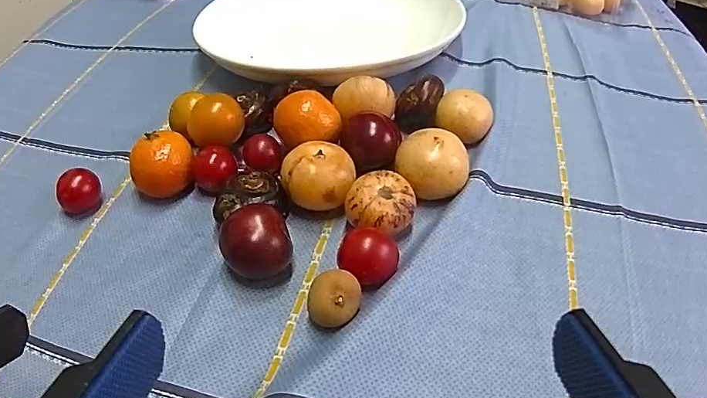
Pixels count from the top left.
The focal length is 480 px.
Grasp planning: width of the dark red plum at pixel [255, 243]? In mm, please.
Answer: about 37 millimetres
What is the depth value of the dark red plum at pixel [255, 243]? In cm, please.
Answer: about 23.7 centimetres
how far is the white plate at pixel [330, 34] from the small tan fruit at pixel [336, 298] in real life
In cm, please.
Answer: about 30.9 centimetres
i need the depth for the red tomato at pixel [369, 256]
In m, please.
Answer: about 0.240 metres
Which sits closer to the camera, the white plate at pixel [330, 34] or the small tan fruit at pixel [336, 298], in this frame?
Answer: the small tan fruit
